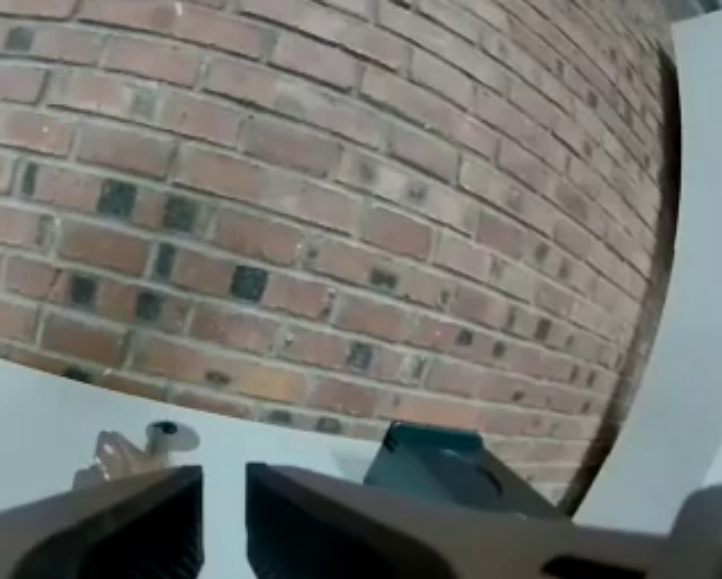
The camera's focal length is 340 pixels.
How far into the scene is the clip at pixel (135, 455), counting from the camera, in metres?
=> approximately 0.199 m
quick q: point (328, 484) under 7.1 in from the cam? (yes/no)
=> yes
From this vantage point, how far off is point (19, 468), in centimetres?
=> approximately 14.9 cm
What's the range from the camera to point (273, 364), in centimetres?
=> approximately 42.7 cm
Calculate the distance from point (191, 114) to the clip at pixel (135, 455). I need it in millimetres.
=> approximately 364 mm
